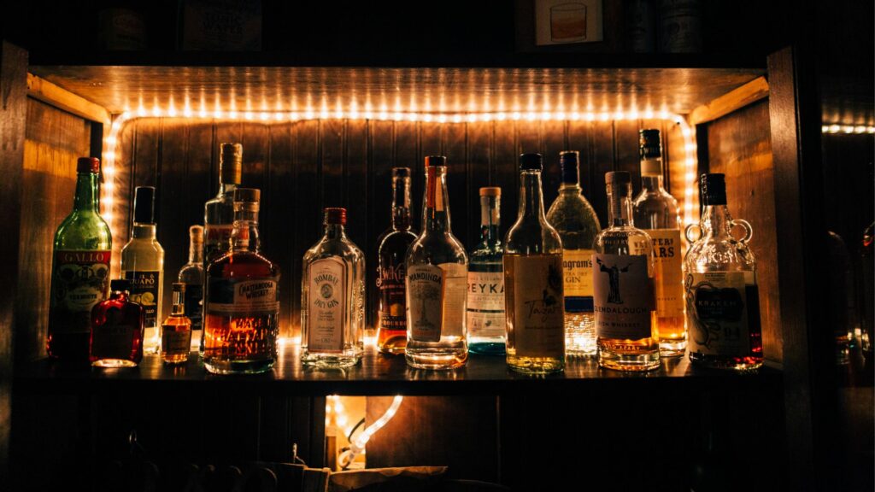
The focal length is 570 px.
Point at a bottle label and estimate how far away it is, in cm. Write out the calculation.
Location: (537, 306)
Opposite edges: (534, 254), (542, 356)
Size in the image = √((542 − 534)² + (356 − 254)²) = 102 px
True size ≈ 13.6 cm
Distance from the camera = focal length × true size ÷ size in the image = 570 × 13.6 ÷ 102 = 76.0 cm
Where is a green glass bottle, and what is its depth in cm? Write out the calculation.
Location: (79, 270)
Opposite edges: (67, 360), (93, 157)
Size in the image = √((93 − 67)² + (360 − 157)²) = 205 px
True size ≈ 29.5 cm
Distance from the camera = focal length × true size ÷ size in the image = 570 × 29.5 ÷ 205 = 82.0 cm
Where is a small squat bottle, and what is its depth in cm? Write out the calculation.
Location: (116, 329)
Opposite edges: (113, 366), (121, 280)
Size in the image = √((121 − 113)² + (366 − 280)²) = 86 px
True size ≈ 11.9 cm
Distance from the camera = focal length × true size ÷ size in the image = 570 × 11.9 ÷ 86 = 78.9 cm
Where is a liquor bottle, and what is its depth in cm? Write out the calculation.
Location: (663, 243)
Opposite edges: (648, 130), (676, 355)
Size in the image = √((676 − 648)² + (355 − 130)²) = 227 px
True size ≈ 34.7 cm
Distance from the camera = focal length × true size ÷ size in the image = 570 × 34.7 ÷ 227 = 87.1 cm
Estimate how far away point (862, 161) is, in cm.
74.0
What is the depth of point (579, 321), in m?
0.870
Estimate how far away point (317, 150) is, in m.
1.018
